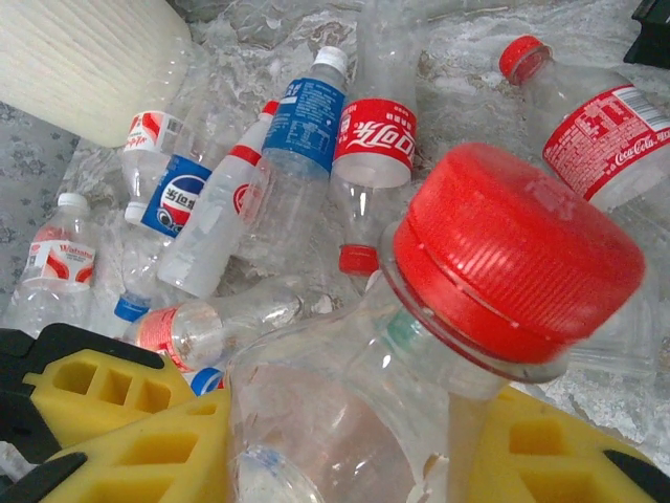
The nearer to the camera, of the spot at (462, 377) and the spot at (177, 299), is the spot at (462, 377).
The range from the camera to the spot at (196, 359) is 337 mm.
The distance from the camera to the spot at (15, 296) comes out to 541 mm.
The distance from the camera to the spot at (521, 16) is 336 mm.
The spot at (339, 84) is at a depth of 356 mm.
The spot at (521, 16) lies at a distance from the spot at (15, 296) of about 669 mm.
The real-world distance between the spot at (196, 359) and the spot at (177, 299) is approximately 100 mm.
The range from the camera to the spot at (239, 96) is 481 mm.
